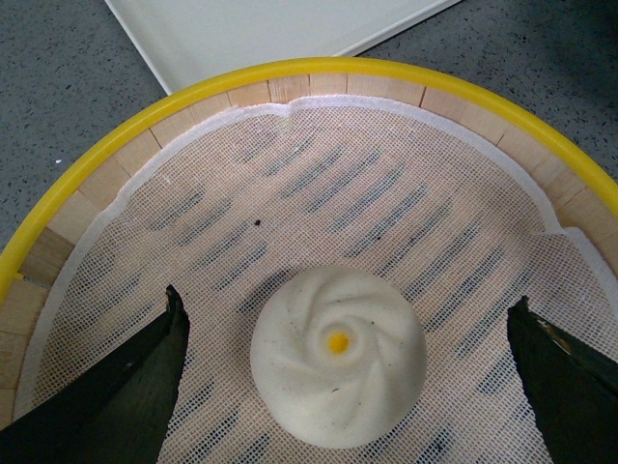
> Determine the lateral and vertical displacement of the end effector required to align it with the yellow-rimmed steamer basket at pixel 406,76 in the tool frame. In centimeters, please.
The alignment correction needed for the yellow-rimmed steamer basket at pixel 406,76 in the gripper frame is 3.0 centimeters right and 4.8 centimeters up.
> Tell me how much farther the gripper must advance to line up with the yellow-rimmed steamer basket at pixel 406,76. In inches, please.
Approx. 3.4 inches.
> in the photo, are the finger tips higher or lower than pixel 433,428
In the photo, the finger tips appear higher than pixel 433,428.
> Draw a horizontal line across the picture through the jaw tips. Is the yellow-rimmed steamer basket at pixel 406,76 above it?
Yes.
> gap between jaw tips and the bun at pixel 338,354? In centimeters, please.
1.4 centimeters, roughly.
